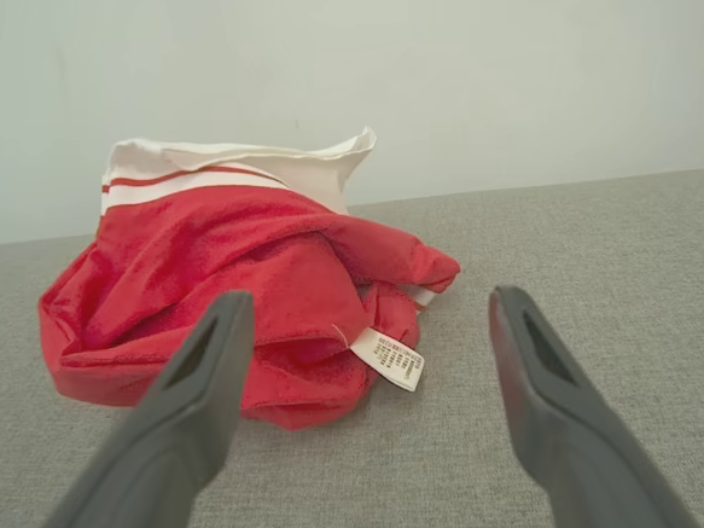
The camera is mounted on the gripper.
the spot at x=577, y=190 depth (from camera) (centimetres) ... 45
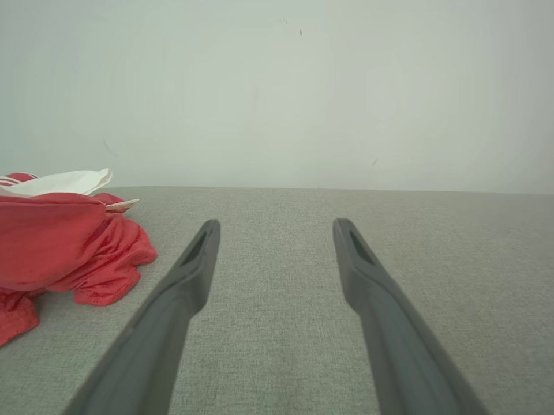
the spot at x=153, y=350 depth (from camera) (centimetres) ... 6
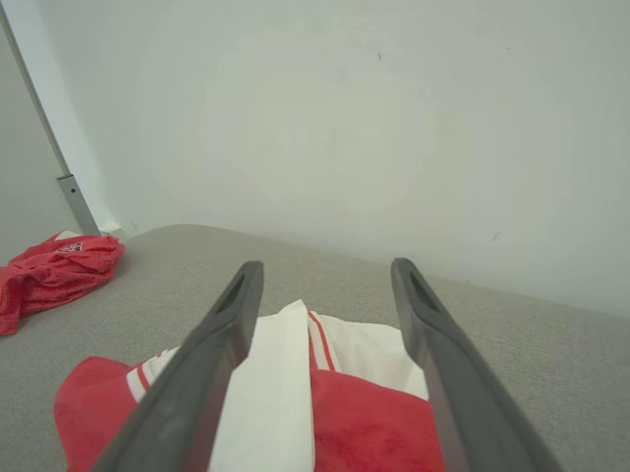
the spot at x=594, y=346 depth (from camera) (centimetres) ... 23
